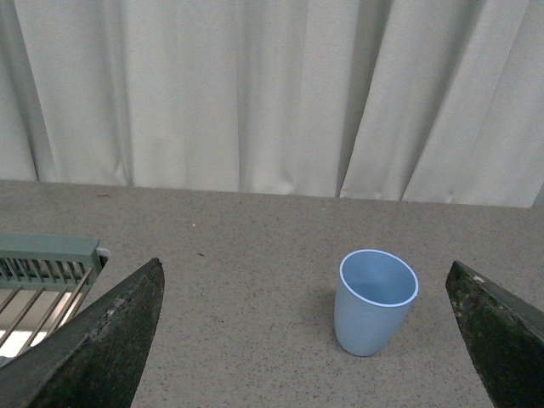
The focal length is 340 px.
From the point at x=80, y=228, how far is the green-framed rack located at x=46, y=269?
78 mm.

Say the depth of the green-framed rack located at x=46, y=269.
507 mm.

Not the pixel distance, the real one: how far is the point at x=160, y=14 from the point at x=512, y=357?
578 mm.

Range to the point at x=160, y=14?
501 mm.

